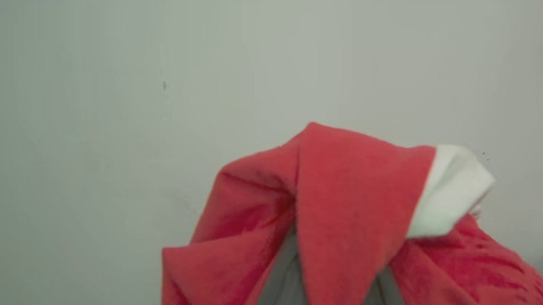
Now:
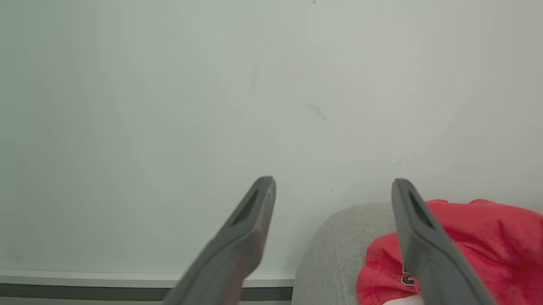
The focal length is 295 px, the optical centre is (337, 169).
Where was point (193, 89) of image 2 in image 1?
[52, 181]
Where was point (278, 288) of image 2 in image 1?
out of view
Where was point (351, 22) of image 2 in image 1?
[239, 107]
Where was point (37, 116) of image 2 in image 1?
out of view
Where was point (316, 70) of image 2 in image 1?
[201, 157]
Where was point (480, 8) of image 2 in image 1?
[377, 92]
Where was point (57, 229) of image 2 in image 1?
out of view
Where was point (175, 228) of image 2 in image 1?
out of view
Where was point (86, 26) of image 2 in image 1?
out of view
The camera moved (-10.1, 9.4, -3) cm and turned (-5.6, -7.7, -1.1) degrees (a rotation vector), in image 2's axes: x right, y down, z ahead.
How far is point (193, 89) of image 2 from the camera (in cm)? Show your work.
In image 1: (52, 181)
Lens distortion: too large to triangulate
Estimated depth ≈ 45.4 cm
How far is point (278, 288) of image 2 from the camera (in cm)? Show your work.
In image 1: out of view, so can't triangulate
Estimated depth ≈ 65.1 cm
